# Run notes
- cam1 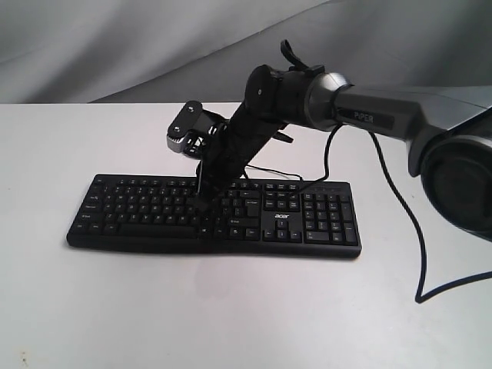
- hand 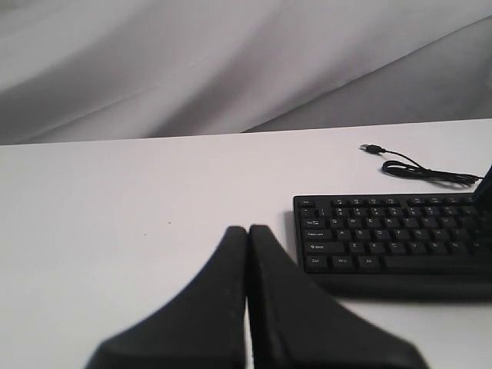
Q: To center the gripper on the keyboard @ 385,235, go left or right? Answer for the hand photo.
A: right
